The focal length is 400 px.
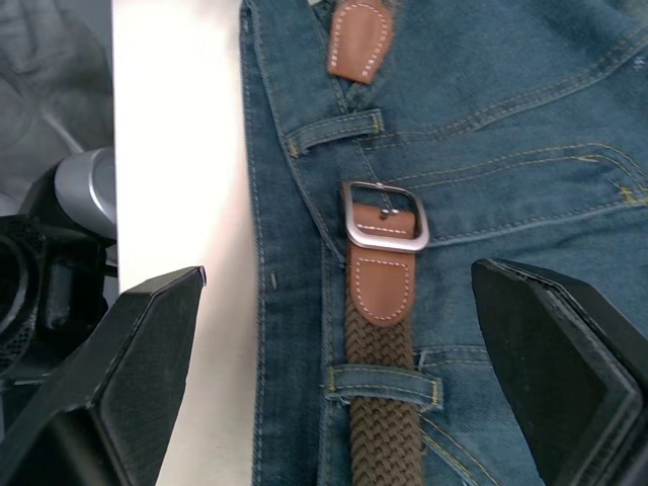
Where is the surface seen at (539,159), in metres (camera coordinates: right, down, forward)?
(0.118, -0.043, 0.216)

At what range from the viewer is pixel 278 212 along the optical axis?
20.6 cm

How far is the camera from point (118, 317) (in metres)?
0.069

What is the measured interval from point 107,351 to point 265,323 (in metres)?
0.128

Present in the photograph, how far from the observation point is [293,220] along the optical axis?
20.6 centimetres

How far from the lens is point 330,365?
172 millimetres

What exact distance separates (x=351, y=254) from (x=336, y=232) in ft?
0.061

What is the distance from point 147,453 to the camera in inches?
2.68

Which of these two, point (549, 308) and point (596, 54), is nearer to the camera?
point (549, 308)

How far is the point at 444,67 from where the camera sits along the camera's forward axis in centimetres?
24.7

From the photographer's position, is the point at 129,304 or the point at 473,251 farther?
the point at 473,251

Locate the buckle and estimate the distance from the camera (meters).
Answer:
[385, 215], 0.193 meters

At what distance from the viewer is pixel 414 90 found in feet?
0.788

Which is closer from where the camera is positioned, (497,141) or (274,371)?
(274,371)

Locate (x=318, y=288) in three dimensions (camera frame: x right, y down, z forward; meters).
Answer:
(-0.002, 0.024, 0.195)

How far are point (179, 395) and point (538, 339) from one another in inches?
2.85

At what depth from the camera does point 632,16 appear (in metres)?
0.246

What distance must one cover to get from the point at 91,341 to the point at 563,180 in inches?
8.94
